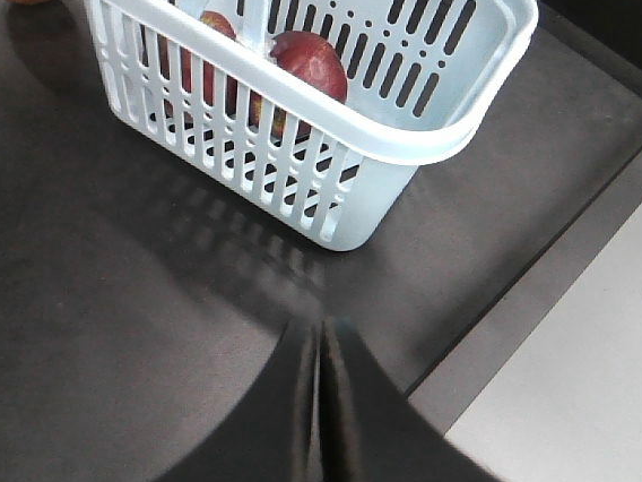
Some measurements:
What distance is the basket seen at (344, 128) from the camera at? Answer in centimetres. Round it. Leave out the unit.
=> 27
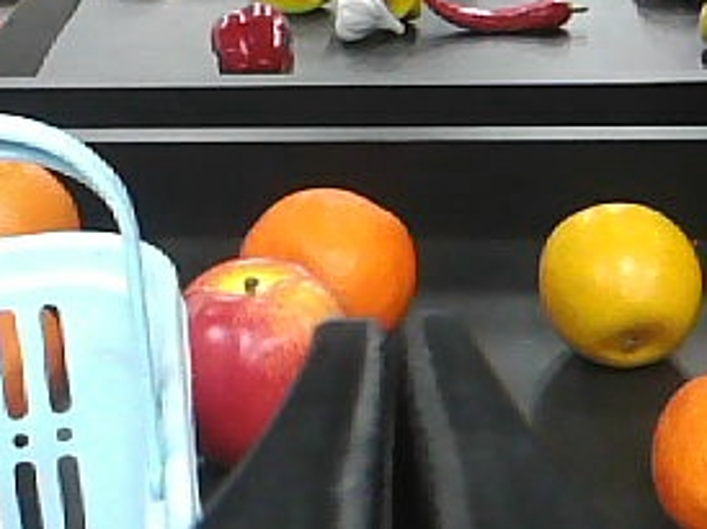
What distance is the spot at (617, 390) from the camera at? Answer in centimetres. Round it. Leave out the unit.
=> 66
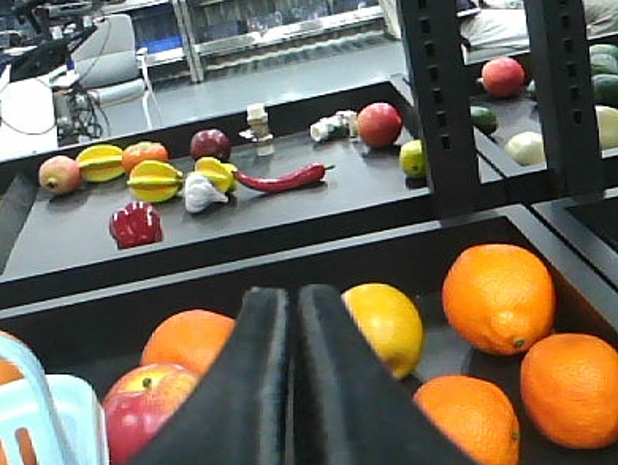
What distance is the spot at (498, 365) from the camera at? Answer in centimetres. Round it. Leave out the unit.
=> 68
